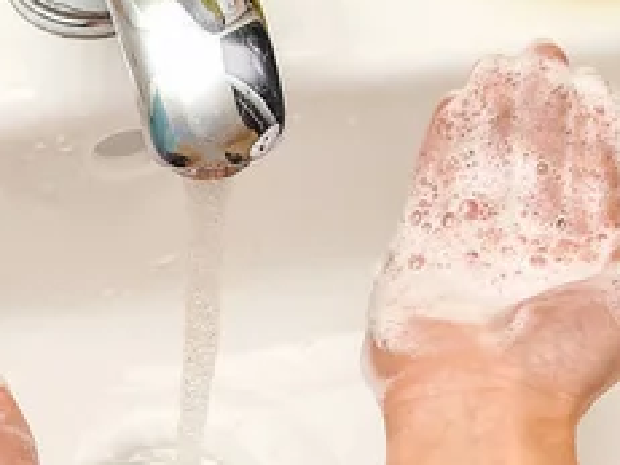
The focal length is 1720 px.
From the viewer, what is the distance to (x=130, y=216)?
592 millimetres

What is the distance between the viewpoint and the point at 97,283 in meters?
0.61

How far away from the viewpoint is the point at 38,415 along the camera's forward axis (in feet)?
2.01

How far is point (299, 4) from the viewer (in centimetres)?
57

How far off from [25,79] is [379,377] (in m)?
0.15

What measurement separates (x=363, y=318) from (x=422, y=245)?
0.24 feet

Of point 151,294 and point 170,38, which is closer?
point 170,38

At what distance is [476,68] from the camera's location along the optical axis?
565 mm

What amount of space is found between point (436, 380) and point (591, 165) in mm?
87

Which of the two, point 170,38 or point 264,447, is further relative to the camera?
point 264,447

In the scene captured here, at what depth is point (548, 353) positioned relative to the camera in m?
0.55

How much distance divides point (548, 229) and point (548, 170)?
0.02m

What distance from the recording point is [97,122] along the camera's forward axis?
55 centimetres

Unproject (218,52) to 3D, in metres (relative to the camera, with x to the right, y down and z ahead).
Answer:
(-0.02, -0.05, 0.44)

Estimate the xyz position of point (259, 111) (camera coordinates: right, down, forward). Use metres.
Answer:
(-0.01, -0.03, 0.44)

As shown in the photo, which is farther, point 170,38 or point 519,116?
point 519,116

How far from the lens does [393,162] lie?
600 millimetres

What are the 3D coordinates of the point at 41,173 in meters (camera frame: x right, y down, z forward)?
(-0.09, -0.02, 0.57)

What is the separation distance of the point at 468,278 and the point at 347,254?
0.07 m

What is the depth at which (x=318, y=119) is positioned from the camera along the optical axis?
58 cm

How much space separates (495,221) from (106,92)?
133 mm
